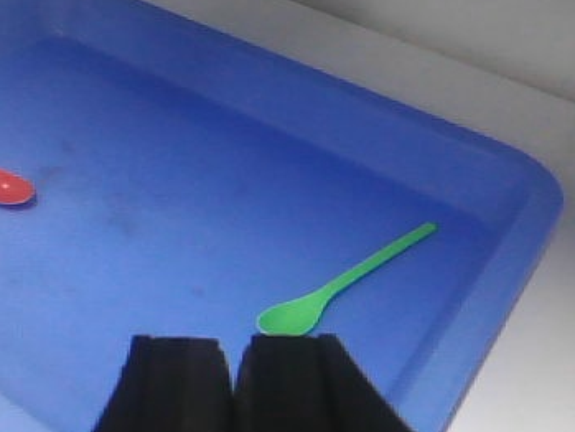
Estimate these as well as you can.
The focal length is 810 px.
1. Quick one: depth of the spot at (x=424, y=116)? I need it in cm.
Roughly 39.6 centimeters from the viewpoint.
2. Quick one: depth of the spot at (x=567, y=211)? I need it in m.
0.405 meters or so.
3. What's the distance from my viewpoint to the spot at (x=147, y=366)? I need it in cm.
Approximately 10.5 centimeters.
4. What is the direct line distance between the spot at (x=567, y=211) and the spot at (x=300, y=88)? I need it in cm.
Best guess: 14.2 centimeters.
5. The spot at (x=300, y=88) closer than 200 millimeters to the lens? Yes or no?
no
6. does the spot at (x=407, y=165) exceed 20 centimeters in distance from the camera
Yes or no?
yes
